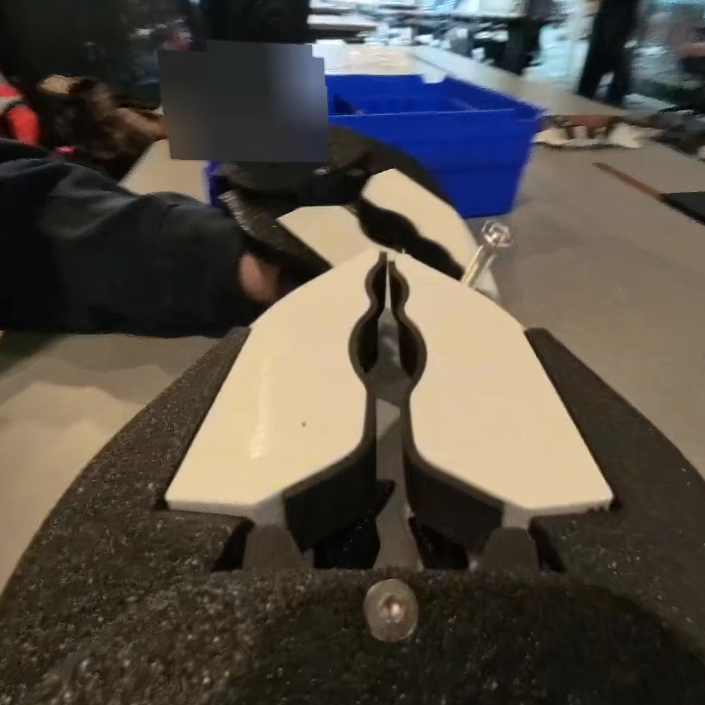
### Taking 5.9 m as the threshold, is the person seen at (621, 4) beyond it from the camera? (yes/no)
no

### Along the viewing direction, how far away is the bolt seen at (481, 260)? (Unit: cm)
14.7 cm

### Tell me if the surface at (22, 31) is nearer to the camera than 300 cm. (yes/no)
yes

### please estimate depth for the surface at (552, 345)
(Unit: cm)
8.9 cm

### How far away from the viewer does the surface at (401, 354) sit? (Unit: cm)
11.0 cm

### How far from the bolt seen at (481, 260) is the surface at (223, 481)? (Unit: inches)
4.3 in

